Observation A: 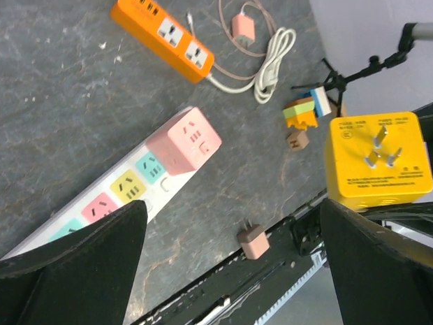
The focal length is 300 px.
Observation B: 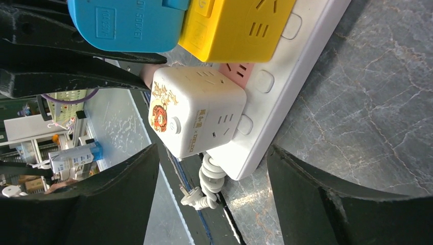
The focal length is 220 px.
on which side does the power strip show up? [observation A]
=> left
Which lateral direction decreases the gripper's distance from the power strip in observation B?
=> right
